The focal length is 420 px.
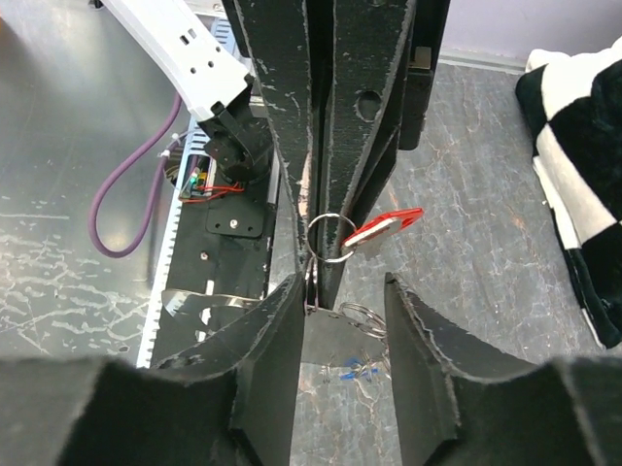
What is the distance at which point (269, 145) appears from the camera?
17.76 inches

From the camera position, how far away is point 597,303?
0.507m

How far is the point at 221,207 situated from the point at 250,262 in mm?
79

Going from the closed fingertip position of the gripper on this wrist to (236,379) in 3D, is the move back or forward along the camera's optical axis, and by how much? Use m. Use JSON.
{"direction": "back", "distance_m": 0.086}

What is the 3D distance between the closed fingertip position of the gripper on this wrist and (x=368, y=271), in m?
0.384

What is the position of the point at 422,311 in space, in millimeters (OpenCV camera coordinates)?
(29, 20, 105)

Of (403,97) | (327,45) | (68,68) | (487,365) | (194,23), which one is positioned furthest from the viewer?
(68,68)

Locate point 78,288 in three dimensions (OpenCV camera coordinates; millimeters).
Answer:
(-263, 64, 501)

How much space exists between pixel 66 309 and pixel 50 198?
0.142 metres

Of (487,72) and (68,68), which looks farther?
(487,72)

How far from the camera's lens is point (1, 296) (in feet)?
1.622

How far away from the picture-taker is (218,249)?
20.60 inches

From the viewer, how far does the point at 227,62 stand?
0.417 meters

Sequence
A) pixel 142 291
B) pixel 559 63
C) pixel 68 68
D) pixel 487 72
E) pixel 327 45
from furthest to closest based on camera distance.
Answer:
pixel 487 72, pixel 68 68, pixel 559 63, pixel 142 291, pixel 327 45

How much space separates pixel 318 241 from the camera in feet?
0.499

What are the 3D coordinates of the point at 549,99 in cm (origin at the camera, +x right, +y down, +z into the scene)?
(32.0, -17.9, 53.4)

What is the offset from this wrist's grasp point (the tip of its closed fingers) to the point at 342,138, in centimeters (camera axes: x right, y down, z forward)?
(-0.2, -4.8, -1.4)

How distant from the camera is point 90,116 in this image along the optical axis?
22.86 inches

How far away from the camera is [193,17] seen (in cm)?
39.7

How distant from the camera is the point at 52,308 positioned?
492 mm

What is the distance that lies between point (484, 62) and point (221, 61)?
473 mm

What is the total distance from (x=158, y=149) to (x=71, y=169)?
0.349 ft

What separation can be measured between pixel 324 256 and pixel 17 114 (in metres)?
0.591

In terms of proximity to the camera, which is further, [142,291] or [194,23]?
[142,291]

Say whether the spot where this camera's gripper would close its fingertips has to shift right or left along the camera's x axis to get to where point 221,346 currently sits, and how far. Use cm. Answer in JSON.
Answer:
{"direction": "left", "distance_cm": 3.0}

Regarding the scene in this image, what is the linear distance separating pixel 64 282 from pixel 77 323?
51 millimetres

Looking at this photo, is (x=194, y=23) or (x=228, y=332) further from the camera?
(x=194, y=23)
